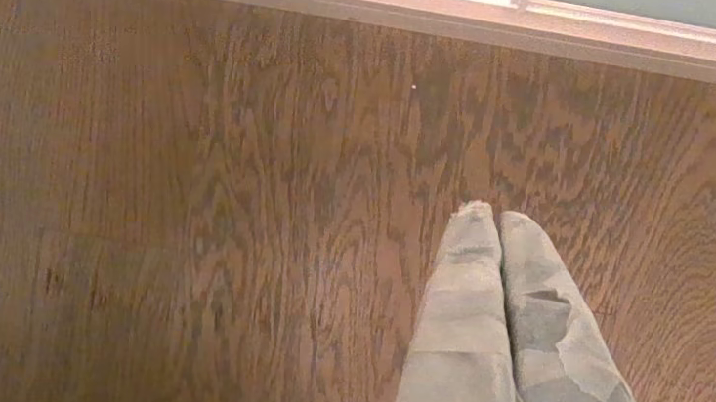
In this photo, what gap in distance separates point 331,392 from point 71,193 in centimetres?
28.5

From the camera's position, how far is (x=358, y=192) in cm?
56.0

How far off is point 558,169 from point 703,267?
15.9cm

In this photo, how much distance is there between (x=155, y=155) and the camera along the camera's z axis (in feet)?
1.895

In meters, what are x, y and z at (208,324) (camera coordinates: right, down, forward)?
(-0.130, 0.110, 0.569)

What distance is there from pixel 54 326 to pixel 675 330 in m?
0.552

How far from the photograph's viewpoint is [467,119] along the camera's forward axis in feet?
1.815

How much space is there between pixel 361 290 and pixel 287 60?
209 millimetres

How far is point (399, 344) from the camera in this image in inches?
21.73

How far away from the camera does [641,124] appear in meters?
0.539

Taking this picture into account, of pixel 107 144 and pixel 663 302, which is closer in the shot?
pixel 663 302

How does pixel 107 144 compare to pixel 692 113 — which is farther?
pixel 107 144

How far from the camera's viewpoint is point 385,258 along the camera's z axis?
1.824 ft

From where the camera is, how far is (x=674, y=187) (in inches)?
21.03

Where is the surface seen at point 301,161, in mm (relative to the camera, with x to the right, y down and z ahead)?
(-48, -33, 566)

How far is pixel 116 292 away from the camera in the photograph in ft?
1.895

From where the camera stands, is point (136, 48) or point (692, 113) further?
point (136, 48)

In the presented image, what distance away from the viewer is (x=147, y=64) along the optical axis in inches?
22.85

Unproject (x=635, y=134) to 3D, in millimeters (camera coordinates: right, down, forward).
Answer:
(244, -59, 539)

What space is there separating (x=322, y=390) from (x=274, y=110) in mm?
249

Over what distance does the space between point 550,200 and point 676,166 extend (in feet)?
0.383
